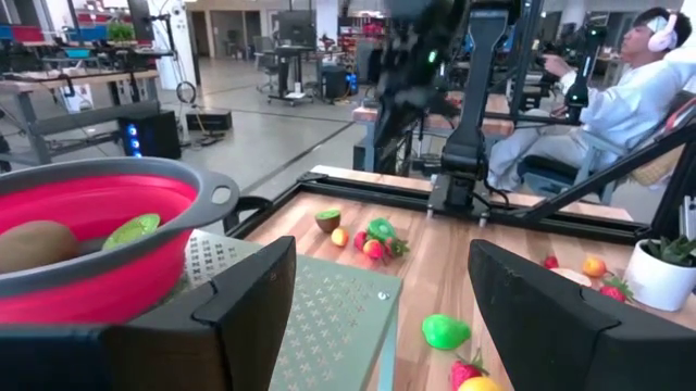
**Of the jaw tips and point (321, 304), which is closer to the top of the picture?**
The jaw tips

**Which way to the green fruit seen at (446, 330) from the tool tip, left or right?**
Right

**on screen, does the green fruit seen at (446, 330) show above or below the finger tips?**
Below

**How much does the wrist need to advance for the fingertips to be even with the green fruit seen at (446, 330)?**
Around 25.3 cm

